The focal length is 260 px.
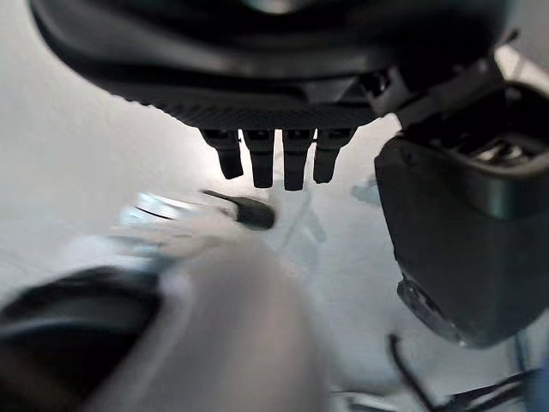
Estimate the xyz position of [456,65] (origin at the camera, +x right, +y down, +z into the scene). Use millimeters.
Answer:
(25, -22, 38)

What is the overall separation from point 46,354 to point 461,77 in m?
0.103

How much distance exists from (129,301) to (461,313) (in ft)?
0.301

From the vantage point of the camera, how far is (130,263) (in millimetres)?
98

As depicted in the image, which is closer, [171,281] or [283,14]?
[283,14]

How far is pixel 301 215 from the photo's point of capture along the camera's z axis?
1.930 ft

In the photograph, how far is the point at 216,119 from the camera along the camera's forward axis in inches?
2.72

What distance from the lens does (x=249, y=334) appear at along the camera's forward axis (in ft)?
0.349

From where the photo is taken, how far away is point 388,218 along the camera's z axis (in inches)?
2.55

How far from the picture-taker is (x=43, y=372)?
5.9 centimetres

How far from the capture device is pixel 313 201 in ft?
1.906

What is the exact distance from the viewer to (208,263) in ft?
0.371

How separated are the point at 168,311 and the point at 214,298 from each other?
0.068 feet

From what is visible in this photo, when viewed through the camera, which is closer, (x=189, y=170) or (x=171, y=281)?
(x=171, y=281)

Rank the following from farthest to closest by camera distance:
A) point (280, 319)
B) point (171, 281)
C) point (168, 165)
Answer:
point (168, 165), point (280, 319), point (171, 281)

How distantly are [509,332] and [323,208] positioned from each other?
1.732 feet

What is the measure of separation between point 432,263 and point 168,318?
0.078m

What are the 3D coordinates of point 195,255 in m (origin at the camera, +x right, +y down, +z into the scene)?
(-0.040, 0.017, 0.112)

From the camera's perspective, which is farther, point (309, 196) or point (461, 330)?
point (309, 196)

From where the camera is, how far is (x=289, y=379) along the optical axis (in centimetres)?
11.2

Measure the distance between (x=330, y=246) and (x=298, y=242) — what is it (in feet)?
0.250

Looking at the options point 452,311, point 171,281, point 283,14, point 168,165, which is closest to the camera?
point 283,14

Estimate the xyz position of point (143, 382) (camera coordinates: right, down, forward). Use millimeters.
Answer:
(-38, 44, 69)
